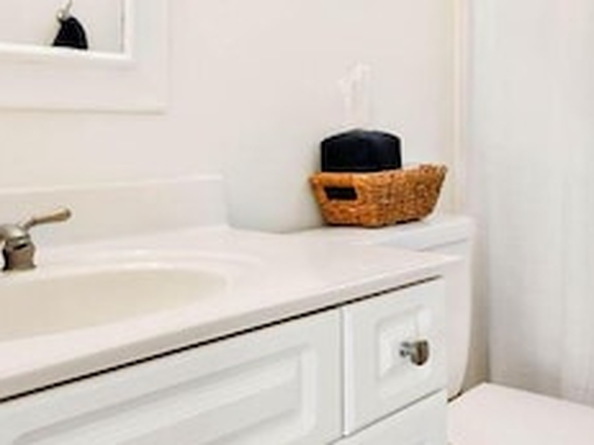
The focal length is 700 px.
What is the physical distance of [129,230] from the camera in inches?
46.8

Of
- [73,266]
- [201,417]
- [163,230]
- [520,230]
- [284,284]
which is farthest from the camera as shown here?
[520,230]

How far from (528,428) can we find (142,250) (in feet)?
2.64

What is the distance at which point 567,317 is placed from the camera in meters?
1.65

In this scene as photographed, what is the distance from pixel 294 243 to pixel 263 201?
0.89 feet

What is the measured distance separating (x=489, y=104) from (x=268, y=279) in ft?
3.50

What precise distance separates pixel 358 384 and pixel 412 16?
3.70ft

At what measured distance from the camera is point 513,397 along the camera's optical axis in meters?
1.51

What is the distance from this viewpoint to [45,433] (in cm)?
61

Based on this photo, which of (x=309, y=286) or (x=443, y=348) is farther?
(x=443, y=348)

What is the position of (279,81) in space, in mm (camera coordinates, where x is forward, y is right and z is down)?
(1427, -32, -296)

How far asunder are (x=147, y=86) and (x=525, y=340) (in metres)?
1.12

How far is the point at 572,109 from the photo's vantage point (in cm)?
159

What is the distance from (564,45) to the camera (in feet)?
5.19

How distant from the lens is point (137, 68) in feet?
3.93

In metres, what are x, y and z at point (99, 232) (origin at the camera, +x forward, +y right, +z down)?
(1.15, -0.31, 0.01)

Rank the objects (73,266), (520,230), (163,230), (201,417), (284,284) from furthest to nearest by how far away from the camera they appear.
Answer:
(520,230) → (163,230) → (73,266) → (284,284) → (201,417)

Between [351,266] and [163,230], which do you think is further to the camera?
[163,230]

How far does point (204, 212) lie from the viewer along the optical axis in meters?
1.29

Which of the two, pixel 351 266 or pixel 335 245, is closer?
pixel 351 266

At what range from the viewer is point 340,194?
1.43 metres

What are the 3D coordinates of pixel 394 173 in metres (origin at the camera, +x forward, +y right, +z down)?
(1.43, 0.21, -0.11)

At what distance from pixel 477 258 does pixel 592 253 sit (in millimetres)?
310
